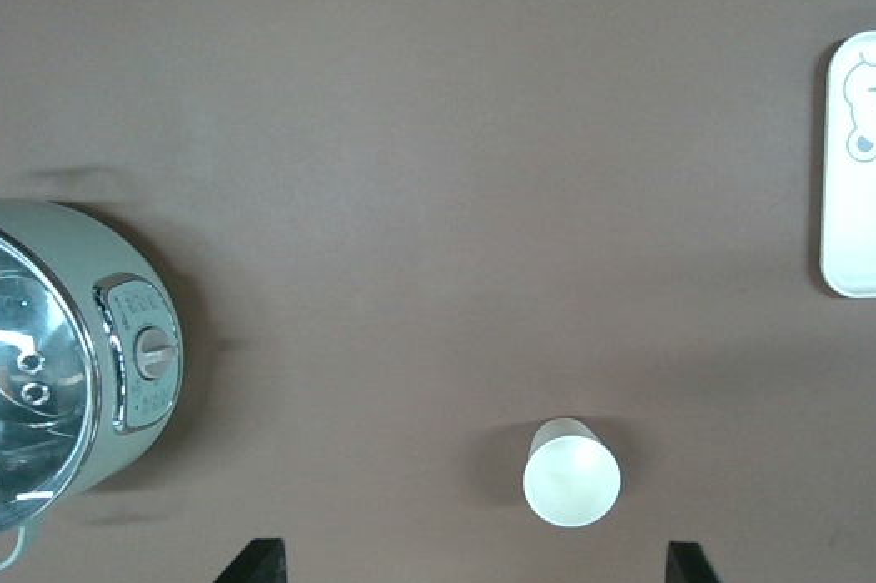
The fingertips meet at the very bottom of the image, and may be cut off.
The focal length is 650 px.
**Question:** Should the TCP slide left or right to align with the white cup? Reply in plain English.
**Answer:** Horizontally, the white cup is offset from the gripper to the right.

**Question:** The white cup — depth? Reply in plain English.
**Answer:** The camera is separated from the white cup by 0.507 m.

